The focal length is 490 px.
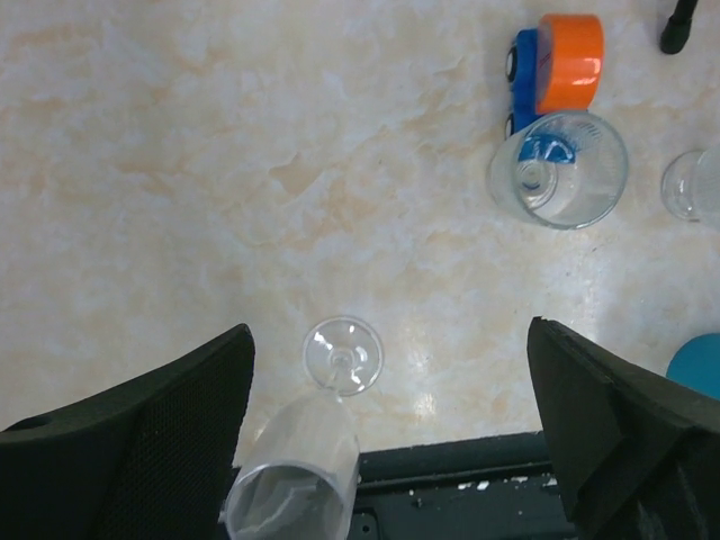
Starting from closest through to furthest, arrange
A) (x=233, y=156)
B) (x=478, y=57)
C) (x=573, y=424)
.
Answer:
(x=573, y=424), (x=478, y=57), (x=233, y=156)

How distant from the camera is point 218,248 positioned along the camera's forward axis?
0.409 meters

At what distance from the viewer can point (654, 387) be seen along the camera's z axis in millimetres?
88

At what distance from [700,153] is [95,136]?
0.475 metres

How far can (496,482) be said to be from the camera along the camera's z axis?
41.7 centimetres

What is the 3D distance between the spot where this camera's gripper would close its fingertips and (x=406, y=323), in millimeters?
259

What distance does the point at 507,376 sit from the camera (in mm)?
404

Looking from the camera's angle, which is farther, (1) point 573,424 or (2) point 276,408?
(2) point 276,408

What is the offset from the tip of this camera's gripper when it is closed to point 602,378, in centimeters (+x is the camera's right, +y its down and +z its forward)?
(3.8, 0.3, -5.4)

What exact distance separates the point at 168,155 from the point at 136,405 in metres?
0.354

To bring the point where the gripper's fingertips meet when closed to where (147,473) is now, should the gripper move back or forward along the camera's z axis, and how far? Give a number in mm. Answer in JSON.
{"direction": "back", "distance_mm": 63}

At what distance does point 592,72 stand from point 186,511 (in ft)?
1.037

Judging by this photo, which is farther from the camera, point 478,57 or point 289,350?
point 289,350

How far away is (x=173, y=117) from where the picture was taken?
396mm

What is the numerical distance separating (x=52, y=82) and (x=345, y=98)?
9.18 inches

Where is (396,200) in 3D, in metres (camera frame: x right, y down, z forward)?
(0.030, -0.056, 0.391)

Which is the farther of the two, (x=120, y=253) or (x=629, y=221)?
(x=120, y=253)

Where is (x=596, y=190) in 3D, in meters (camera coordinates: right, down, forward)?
(0.143, -0.048, 0.283)

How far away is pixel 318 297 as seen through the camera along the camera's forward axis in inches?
16.07

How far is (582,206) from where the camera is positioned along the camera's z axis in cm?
30.1

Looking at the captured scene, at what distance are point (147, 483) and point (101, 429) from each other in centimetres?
1.8

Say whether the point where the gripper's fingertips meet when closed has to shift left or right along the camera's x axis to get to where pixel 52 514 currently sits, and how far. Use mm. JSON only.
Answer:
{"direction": "left", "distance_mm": 50}

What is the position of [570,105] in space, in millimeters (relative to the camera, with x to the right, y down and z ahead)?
(140, -109, 311)

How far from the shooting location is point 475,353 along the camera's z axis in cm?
40.4

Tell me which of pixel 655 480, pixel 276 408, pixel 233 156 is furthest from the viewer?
pixel 276 408

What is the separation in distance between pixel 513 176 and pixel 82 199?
0.344 metres

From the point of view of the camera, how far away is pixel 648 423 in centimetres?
7.7
